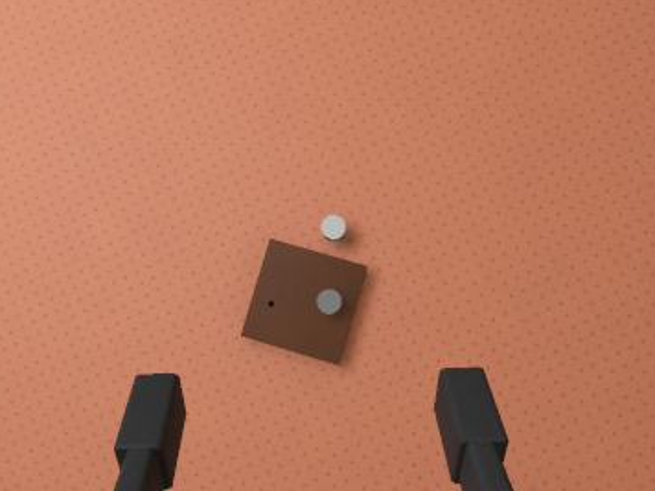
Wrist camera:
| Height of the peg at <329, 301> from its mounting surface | 8 mm |
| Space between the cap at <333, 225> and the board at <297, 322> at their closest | 11 mm |
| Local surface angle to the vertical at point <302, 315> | 90° |
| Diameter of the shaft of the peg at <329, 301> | 17 mm |
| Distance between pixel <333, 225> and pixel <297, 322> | 73 mm |
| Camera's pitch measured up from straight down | 8° |
